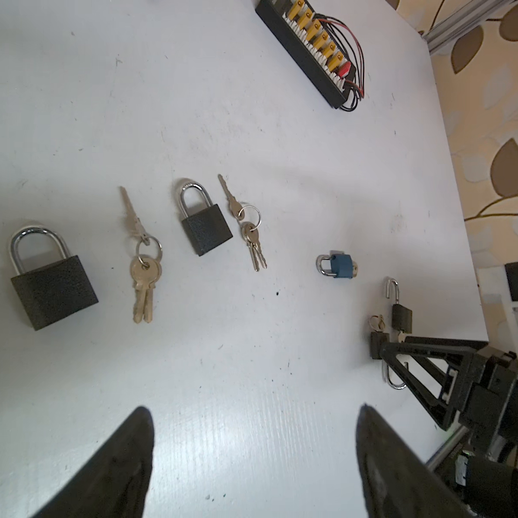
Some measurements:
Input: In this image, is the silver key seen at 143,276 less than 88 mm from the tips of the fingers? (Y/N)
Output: N
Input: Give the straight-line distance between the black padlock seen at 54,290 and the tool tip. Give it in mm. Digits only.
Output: 129
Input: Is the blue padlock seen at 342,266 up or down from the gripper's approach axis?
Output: down
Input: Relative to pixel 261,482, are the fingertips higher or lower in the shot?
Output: higher
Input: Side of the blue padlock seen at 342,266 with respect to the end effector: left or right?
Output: right
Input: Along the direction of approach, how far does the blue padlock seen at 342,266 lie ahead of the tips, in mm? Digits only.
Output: 211
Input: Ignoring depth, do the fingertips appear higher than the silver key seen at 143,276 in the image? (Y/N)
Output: N
